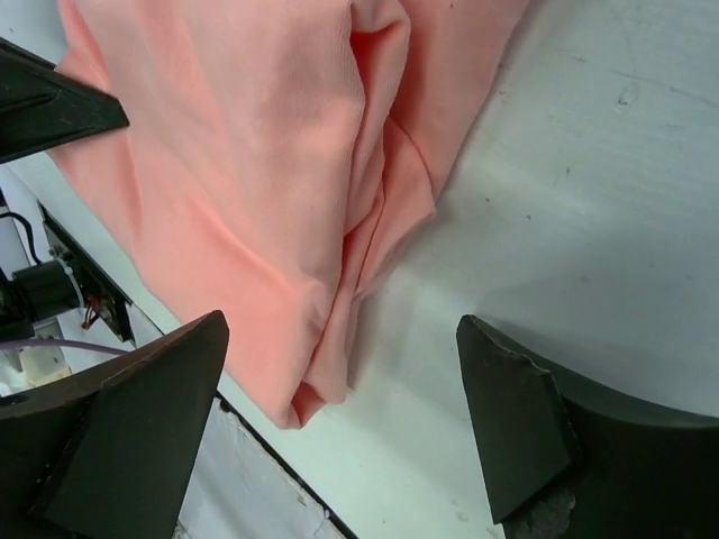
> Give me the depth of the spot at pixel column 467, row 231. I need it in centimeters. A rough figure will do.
The spot at pixel column 467, row 231 sits about 15 cm away.
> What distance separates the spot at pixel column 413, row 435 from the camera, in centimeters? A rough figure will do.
21 cm, roughly.
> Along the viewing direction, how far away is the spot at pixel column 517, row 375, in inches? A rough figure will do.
Looks like 4 in.
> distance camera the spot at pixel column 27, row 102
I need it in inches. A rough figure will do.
It's roughly 9 in from the lens.
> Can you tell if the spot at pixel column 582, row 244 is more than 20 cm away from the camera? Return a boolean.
False
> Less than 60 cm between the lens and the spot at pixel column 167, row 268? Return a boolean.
True
